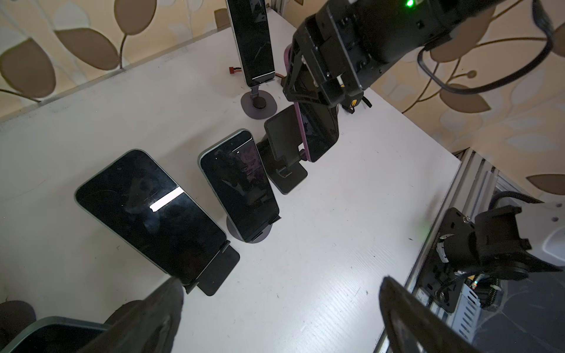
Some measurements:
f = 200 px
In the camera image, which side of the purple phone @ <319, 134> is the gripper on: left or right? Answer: left
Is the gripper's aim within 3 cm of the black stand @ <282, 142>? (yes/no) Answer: yes
